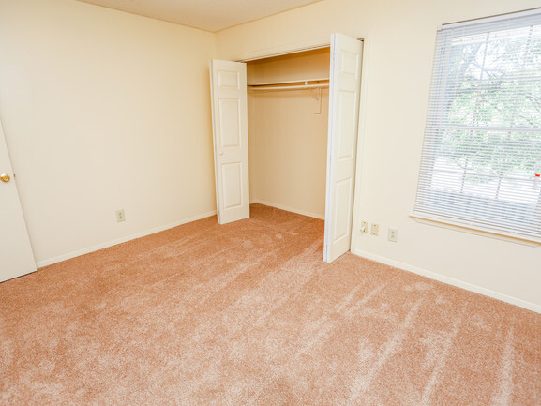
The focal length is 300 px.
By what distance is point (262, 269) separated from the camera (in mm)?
2829

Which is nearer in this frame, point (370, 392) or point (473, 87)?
point (370, 392)

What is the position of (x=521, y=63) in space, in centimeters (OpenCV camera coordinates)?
(166, -92, 198)

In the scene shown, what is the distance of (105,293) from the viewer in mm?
2492

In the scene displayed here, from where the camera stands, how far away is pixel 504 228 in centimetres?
222

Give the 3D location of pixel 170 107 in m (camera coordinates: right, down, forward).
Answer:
(-1.20, -1.14, 3.63)

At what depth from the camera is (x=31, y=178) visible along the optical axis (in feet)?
9.05

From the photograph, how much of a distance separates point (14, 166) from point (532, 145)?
4.04m

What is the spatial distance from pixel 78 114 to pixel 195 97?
53.8 inches

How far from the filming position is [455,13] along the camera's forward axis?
216 cm

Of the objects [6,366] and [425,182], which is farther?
[425,182]

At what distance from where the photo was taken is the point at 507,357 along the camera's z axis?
177cm

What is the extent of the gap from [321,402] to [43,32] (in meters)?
3.53

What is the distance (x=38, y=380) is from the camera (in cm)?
168

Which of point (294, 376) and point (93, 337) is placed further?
point (93, 337)

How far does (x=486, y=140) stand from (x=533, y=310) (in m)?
1.30

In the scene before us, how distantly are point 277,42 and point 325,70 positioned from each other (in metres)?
0.78

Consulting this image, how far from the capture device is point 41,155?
2792mm

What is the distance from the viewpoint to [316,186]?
4.20 metres

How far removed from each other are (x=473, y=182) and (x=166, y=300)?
8.36 feet

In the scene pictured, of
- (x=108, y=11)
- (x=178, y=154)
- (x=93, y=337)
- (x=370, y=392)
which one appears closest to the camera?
(x=370, y=392)

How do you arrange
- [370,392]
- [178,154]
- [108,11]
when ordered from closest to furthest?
[370,392], [108,11], [178,154]

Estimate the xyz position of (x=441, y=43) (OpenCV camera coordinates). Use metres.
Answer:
(1.28, -1.20, 2.25)
